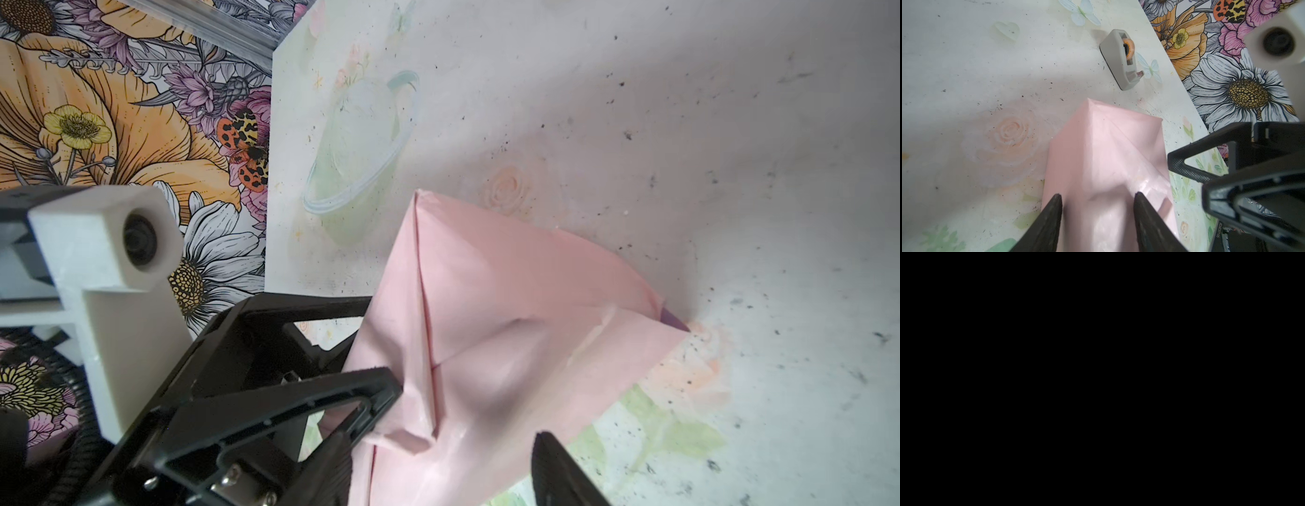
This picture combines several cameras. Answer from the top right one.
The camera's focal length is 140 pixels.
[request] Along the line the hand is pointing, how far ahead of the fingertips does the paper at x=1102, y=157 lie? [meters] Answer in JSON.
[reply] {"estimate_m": 0.012}
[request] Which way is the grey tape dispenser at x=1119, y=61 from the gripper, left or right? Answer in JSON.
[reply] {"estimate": "right"}
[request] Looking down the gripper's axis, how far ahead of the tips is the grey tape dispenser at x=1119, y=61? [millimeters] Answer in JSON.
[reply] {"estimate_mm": 267}
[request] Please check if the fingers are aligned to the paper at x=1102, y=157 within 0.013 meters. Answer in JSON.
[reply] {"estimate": false}
